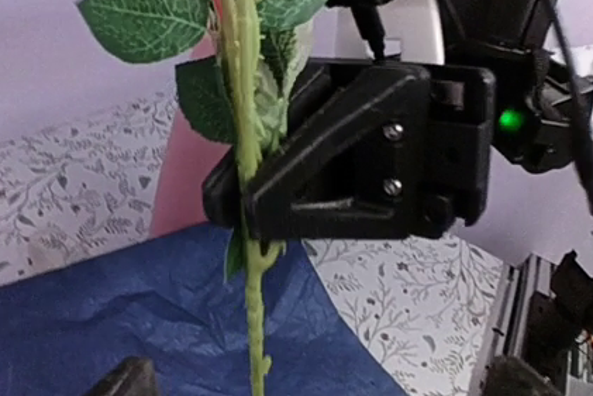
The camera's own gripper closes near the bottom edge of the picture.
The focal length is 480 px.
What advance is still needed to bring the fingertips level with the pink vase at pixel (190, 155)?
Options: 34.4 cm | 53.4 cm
34.4 cm
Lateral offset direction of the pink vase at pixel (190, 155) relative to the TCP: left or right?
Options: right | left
left
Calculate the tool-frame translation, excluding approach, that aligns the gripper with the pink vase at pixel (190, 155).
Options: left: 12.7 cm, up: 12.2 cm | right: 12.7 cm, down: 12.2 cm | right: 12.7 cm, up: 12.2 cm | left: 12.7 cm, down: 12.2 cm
left: 12.7 cm, down: 12.2 cm
